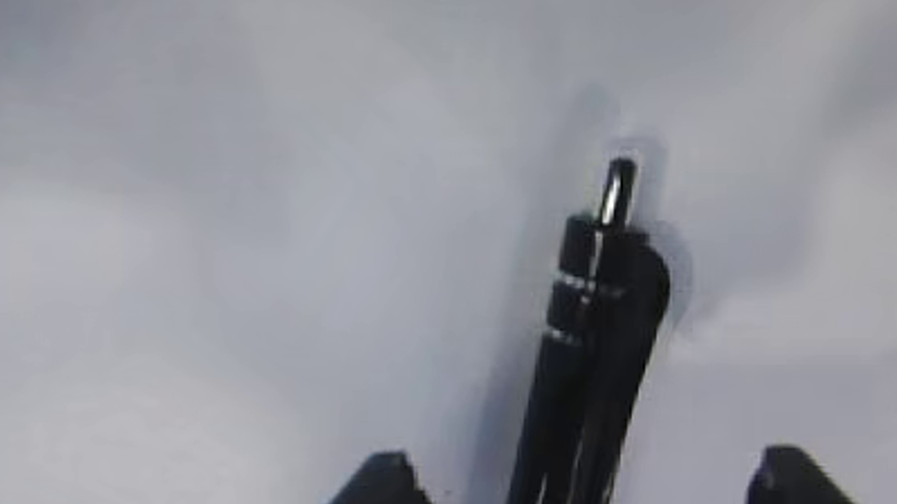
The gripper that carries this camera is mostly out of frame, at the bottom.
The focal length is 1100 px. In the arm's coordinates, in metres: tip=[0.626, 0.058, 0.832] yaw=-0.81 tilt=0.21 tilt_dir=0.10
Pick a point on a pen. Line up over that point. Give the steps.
Pen: at (567, 498)
Going straight down, the gripper lands at: (544, 372)
Gap right in the picture ≈ 0.003 m
Gap up in the picture ≈ -0.018 m
Picture right, in the arm's axes = (cos(yaw), sin(yaw)) = (cos(-0.81), sin(-0.81)) = (0.689, -0.724)
Picture up, in the arm's axes = (-sin(yaw), cos(yaw)) = (0.724, 0.689)
Move = gap right × picture right + gap up × picture up = 0.003 × (0.689, -0.724) + (-0.018) × (0.724, 0.689) = (-0.011, -0.015) m
New position = tip + move = (0.626, 0.058) + (-0.011, -0.015) = (0.615, 0.043) m
Distance to move = √((-0.011)² + (-0.015)²) = 0.019 m
Lined up before the move (within 0.02 m)? 0.019 < 0.02, so yes
